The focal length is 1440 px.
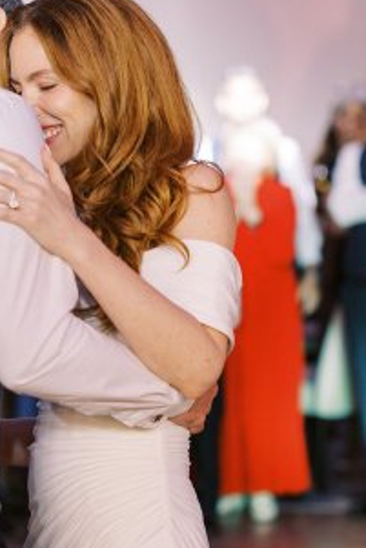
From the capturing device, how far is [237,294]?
2.01 metres

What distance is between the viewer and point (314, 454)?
5942mm

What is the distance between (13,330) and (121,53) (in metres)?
0.57

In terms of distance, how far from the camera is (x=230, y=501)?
5.59m

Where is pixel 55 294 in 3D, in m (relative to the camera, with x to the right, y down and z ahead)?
(-0.14, 0.02, 1.59)

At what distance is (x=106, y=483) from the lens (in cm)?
198

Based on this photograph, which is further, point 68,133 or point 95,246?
point 68,133

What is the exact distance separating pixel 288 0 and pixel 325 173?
85 cm

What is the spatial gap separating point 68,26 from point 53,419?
1.81 feet

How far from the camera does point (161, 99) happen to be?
201cm

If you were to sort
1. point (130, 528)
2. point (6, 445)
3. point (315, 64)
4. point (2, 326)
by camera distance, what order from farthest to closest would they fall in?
1. point (315, 64)
2. point (6, 445)
3. point (130, 528)
4. point (2, 326)

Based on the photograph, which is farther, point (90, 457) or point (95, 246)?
point (90, 457)

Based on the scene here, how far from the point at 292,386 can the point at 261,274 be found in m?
0.47

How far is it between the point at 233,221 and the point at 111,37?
0.32 m

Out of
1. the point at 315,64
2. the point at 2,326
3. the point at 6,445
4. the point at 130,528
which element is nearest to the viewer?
the point at 2,326

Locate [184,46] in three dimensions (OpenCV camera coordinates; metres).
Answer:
(0.01, -1.00, 6.36)

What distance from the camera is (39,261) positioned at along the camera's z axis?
5.17 feet

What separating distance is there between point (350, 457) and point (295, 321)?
1.48m

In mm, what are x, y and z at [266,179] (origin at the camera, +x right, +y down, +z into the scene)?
(314, -355, 5424)

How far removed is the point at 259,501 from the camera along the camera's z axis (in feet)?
18.2

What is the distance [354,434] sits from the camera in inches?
271

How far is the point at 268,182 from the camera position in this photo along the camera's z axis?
213 inches

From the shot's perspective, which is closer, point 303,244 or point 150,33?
point 150,33
